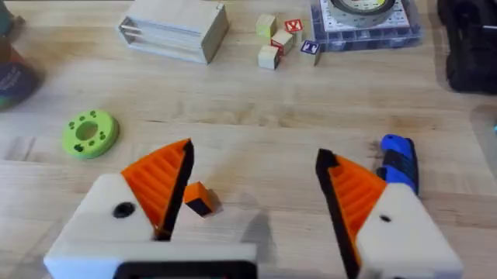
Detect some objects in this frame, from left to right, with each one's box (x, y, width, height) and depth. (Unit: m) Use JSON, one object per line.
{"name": "dark cylindrical container", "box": [0, 37, 39, 71], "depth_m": 0.517}
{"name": "green ring", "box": [63, 110, 56, 49], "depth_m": 0.490}
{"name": "wooden box", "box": [117, 0, 111, 64], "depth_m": 0.522}
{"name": "orange and black cube", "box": [183, 181, 31, 36], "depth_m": 0.338}
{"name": "wooden letter block", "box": [255, 14, 21, 25], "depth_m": 0.540}
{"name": "wooden letter block", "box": [258, 46, 22, 24], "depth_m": 0.502}
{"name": "wooden letter block", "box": [271, 30, 23, 25], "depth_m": 0.516}
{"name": "wooden letter block", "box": [284, 19, 20, 24], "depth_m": 0.529}
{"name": "wooden letter block", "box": [301, 40, 20, 26], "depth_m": 0.499}
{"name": "clear plastic organizer case", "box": [311, 0, 112, 52], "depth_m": 0.497}
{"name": "blue and black tool", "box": [377, 134, 42, 61], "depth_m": 0.387}
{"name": "black plastic case", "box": [438, 0, 59, 94], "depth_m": 0.460}

